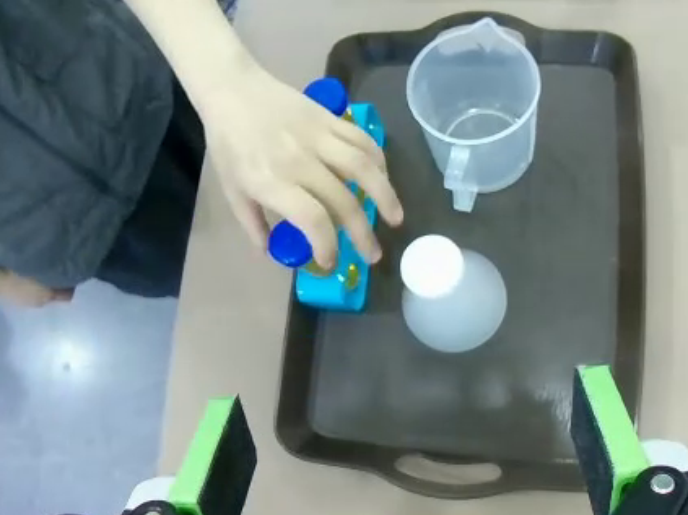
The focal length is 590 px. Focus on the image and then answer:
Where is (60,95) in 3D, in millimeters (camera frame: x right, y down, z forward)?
(-293, -165, 546)

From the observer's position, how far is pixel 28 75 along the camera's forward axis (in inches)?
19.72

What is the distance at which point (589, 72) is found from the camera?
0.492 metres

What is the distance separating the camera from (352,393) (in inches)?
19.16

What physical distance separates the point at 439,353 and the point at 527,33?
29.7 cm

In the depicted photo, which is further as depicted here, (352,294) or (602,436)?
(352,294)

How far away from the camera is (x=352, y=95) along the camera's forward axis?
554mm

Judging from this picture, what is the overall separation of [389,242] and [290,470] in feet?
0.710

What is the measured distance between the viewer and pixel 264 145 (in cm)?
36.9

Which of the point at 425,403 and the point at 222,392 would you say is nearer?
the point at 425,403

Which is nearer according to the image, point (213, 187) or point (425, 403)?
point (425, 403)

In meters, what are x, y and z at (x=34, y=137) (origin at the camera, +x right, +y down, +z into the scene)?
(-0.316, -0.120, 0.538)

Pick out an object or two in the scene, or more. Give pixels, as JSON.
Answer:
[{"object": "blue tube rack", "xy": [327, 291]}]

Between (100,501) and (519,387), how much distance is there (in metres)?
1.512

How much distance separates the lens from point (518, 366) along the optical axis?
1.485 ft

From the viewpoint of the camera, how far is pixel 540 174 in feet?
1.584

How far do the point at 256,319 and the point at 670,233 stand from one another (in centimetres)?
37.3

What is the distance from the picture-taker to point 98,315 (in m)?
1.672
